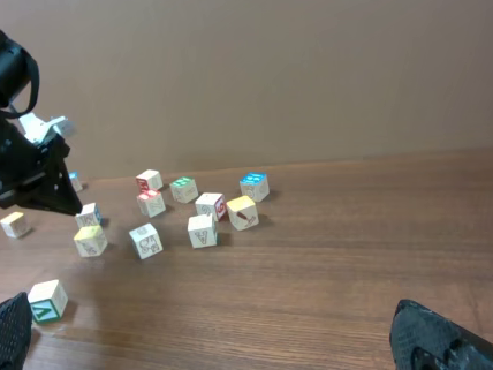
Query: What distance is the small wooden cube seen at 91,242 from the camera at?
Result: 48.9 centimeters
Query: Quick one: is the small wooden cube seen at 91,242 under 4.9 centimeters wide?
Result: Yep
